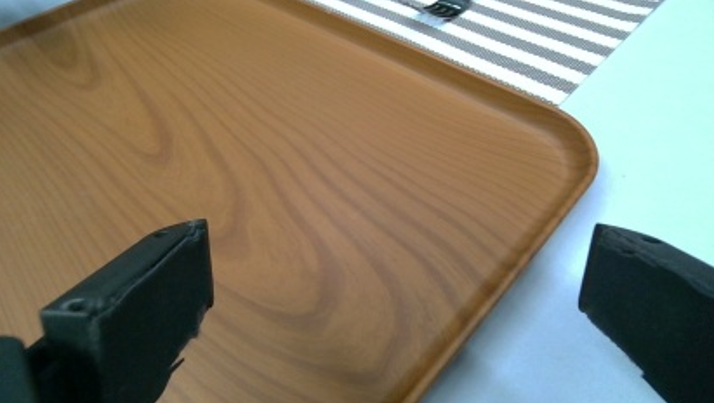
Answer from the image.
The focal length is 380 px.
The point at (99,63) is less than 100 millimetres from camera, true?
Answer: No.
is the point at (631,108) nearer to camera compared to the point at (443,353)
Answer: No.
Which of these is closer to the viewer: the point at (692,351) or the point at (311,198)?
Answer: The point at (692,351).
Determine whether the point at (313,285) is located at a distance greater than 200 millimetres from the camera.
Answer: No.
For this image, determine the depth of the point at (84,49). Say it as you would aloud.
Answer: Two hundred seventy-two millimetres.
